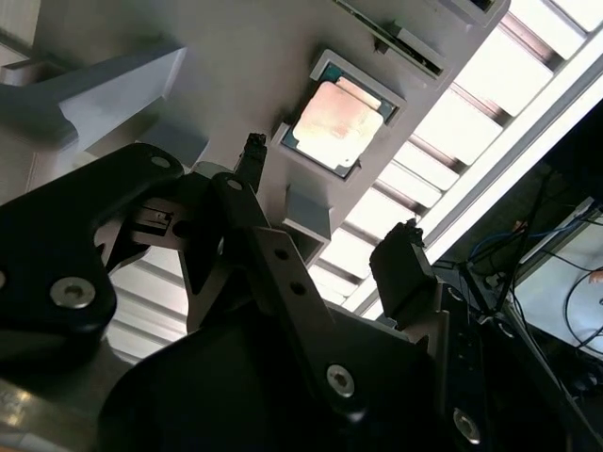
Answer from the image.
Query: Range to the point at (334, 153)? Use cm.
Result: 22.9
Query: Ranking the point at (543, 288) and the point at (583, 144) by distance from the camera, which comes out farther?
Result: point at (543, 288)
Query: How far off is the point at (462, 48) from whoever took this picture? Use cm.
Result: 20.8
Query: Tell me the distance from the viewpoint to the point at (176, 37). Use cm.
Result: 20.9
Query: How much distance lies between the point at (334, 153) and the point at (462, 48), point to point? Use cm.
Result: 9.2
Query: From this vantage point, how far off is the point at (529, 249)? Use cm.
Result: 106.2
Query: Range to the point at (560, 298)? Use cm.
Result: 127.2
